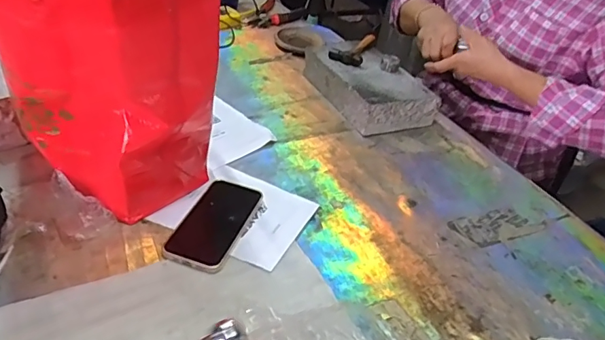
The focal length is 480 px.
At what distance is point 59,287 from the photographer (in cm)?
48.7

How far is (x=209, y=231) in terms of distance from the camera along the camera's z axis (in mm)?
567

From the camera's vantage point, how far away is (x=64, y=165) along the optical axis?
1.848 feet

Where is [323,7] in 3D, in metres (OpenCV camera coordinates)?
(0.102, -0.798, 2.339)

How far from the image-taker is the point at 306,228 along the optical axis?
0.61 meters

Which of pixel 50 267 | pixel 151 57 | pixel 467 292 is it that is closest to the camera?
pixel 151 57

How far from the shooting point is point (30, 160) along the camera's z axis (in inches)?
24.65

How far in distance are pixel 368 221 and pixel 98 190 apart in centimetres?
33.9

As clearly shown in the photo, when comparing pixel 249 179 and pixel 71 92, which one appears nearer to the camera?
pixel 71 92

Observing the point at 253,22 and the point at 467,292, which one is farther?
the point at 253,22

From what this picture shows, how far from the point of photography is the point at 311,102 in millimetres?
848

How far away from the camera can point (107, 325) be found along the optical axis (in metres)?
0.47

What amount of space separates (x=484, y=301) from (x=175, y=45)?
1.452 feet

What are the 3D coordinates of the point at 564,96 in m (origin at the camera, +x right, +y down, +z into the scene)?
(0.397, -0.112, 0.722)

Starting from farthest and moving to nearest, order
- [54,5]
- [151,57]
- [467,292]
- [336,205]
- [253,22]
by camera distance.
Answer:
[253,22]
[336,205]
[467,292]
[151,57]
[54,5]

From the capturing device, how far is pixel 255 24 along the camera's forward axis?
110.7cm

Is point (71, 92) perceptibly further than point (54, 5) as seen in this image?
Yes

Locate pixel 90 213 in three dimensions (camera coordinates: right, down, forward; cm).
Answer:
(-24.7, 5.1, 55.5)

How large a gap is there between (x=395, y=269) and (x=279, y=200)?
17.4 cm

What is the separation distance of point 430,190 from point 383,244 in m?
0.16

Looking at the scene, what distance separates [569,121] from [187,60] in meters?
0.57

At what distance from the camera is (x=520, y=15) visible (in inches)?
32.72

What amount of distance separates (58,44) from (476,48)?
63.2 centimetres
